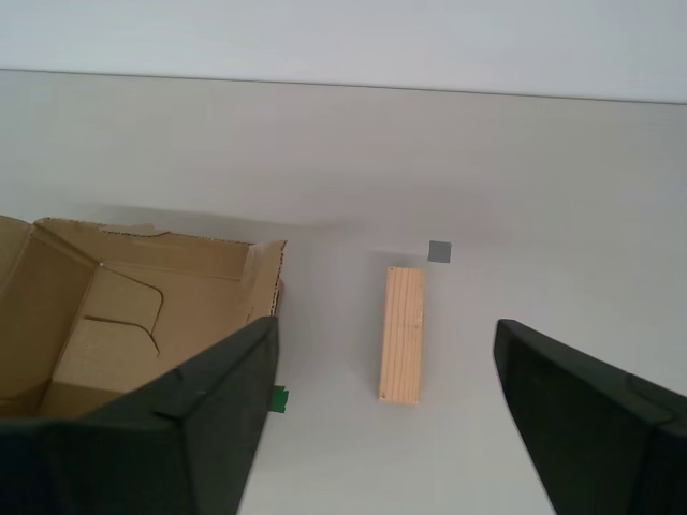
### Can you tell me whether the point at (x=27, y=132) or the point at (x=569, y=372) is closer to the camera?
the point at (x=569, y=372)

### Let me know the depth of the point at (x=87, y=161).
around 55.9cm

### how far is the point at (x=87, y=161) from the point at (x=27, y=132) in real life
around 11.8cm

